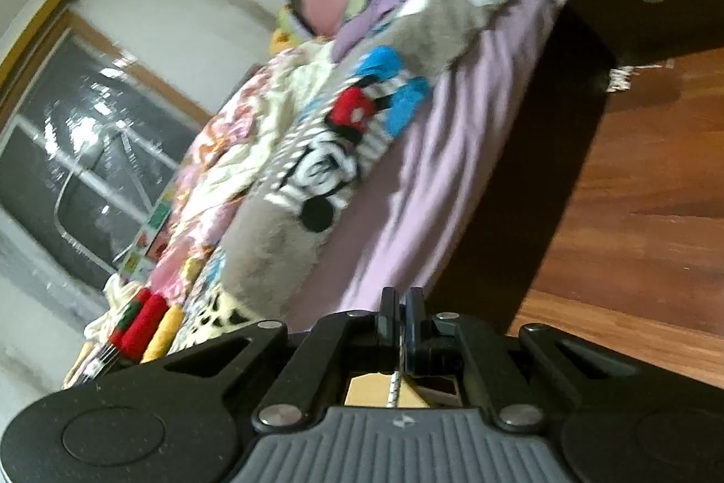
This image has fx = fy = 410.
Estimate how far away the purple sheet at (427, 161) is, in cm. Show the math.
Physical size ≈ 17.9 cm
Edge pixels: (395, 141), (481, 194)
Size in pixels = sqrt((481 - 395)^2 + (194 - 141)^2) = 101 px
Distance = focal length * physical size / size in pixels = 410 * 17.9 / 101 = 72.7 cm
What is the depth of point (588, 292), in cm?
65.8
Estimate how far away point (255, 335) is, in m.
0.09
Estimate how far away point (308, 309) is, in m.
0.67
